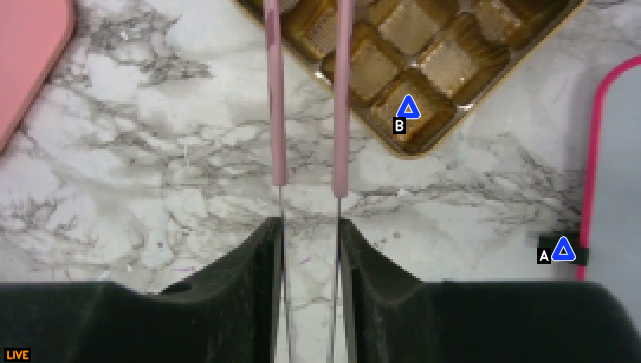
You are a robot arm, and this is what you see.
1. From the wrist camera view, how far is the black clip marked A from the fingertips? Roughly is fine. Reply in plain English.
The black clip marked A lies roughly 196 mm from the fingertips.
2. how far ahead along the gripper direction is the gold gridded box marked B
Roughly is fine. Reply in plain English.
Looking down the gripper's axis, the fingertips are behind the gold gridded box marked B by 127 mm.
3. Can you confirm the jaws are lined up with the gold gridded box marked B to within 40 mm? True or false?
false
